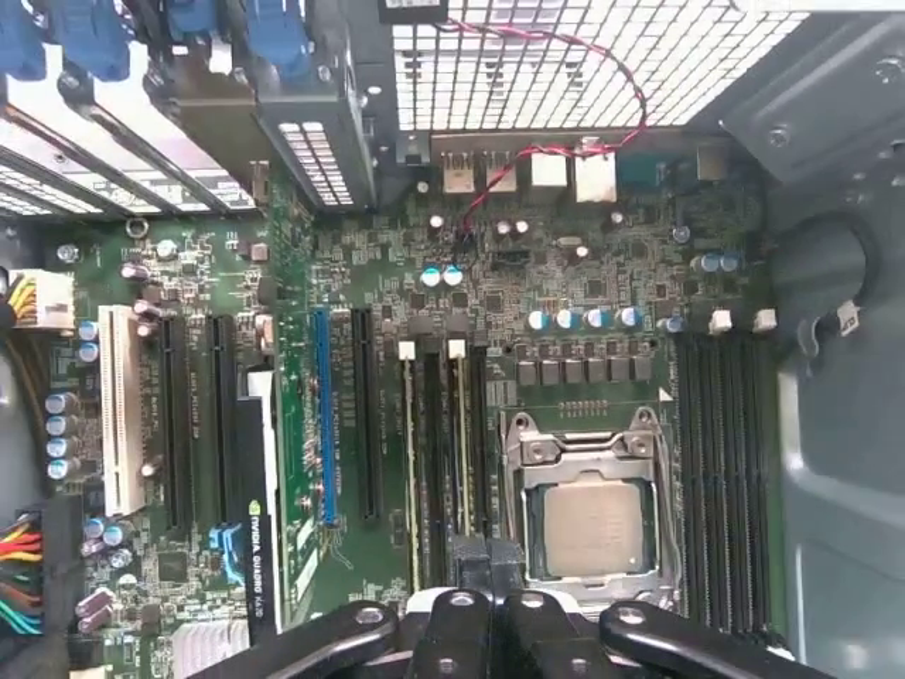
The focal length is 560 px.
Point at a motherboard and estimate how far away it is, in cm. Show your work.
Location: (347, 392)
Edge pixels: (78, 440), (768, 362)
Apparent span = sqrt((768 - 78)^2 + (440 - 362)^2) = 694 px
Physical span: about 30.7 cm
Distance = focal length * physical span / apparent span = 560 * 30.7 / 694 = 24.8 cm
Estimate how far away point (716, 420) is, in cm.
25.2
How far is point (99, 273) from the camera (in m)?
0.240
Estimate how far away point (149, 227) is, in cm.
24.2
